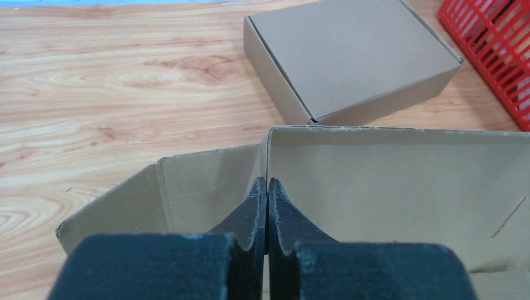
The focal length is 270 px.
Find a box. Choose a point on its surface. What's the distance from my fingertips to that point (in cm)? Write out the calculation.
Where the fingertips would meet: at (267, 184), depth ≈ 14.9 cm
Box: at (352, 59), depth ≈ 35.6 cm
Ahead = object depth − fingertip depth = 35.6 − 14.9 = 20.7 cm
Right of the fingertips ≈ 11.0 cm
Down from the fingertips ≈ -14.0 cm
Distance = √(ahead² + right² + down²) = √(20.7² + 11.0² + (-14.0)²) = 27.3 cm
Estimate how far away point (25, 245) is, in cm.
27.1
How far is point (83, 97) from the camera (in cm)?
35.1
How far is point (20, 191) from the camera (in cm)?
29.2
